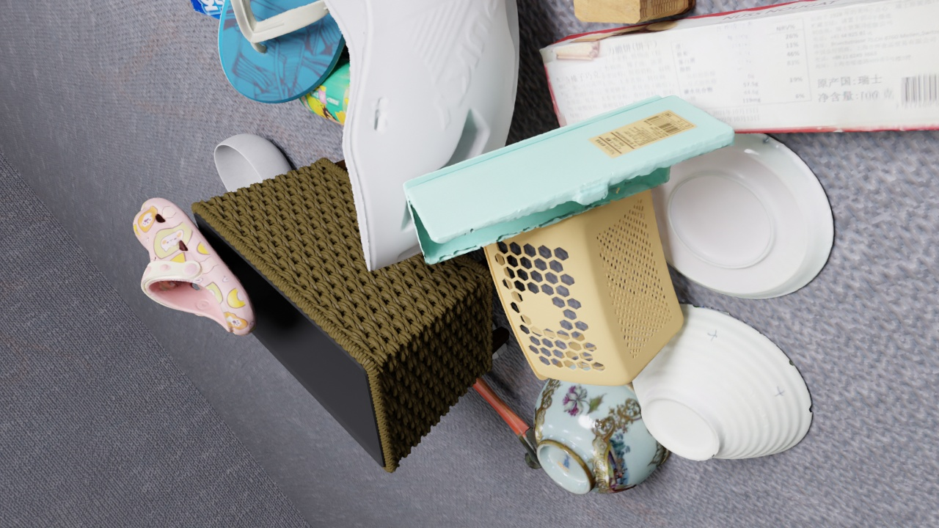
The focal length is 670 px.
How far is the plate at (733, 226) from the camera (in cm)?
51.9
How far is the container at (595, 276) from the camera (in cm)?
58.9
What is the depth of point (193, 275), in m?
0.691
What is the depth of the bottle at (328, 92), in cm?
72.4
